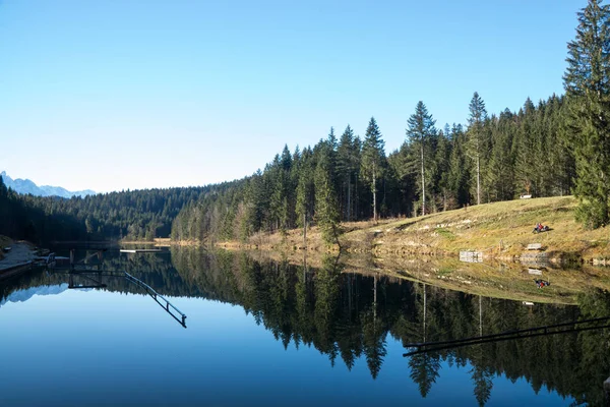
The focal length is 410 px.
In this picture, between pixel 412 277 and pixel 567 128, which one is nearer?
pixel 412 277

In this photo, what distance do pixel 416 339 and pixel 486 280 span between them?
1808 centimetres

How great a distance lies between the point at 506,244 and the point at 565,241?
21.7 ft

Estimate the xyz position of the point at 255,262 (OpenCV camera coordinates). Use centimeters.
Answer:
(-712, 844, 5962)

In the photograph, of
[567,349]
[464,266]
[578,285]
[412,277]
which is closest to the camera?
[567,349]

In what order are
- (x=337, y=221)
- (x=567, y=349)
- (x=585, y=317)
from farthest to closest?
(x=337, y=221) > (x=585, y=317) > (x=567, y=349)

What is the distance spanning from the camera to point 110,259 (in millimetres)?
77875

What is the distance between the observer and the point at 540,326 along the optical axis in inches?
731

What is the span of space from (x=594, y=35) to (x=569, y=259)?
76.3ft

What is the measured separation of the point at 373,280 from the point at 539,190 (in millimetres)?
54910

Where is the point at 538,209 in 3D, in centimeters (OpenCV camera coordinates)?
(3017, 72, 5338)

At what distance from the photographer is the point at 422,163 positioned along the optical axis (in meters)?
71.4

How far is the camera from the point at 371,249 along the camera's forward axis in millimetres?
68438

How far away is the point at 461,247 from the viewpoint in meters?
53.8

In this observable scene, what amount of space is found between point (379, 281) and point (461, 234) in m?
26.0

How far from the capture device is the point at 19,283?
40.2 metres

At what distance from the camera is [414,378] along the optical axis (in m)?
13.7

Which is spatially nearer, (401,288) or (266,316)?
(266,316)

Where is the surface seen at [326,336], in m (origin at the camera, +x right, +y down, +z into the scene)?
(0.99, 6.01, 18.70)

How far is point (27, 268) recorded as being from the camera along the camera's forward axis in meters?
54.7

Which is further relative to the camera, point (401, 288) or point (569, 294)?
point (401, 288)

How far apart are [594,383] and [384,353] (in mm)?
6768

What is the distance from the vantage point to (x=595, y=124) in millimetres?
41062
